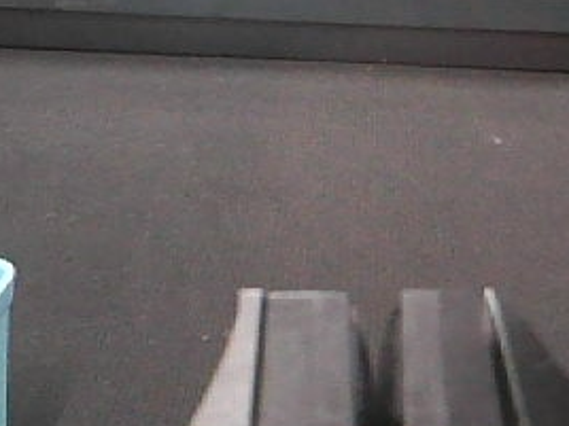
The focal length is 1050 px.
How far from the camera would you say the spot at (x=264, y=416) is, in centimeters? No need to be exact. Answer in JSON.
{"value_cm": 9}
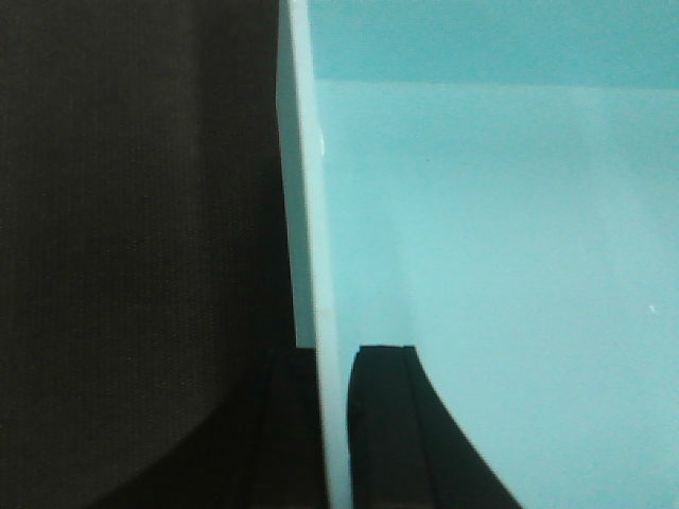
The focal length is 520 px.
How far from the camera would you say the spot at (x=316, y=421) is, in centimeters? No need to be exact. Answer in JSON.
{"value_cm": 8}
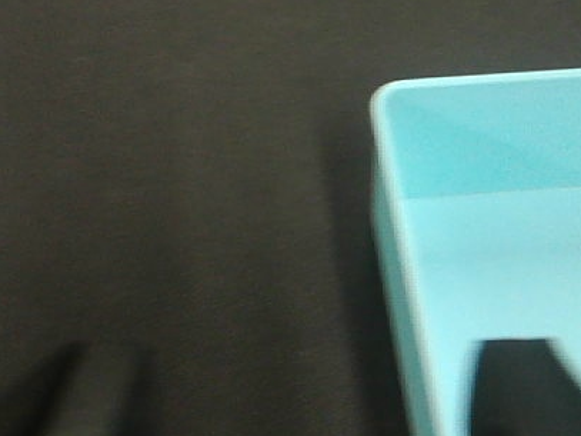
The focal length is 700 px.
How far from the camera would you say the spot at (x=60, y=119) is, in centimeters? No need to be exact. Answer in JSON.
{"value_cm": 41}
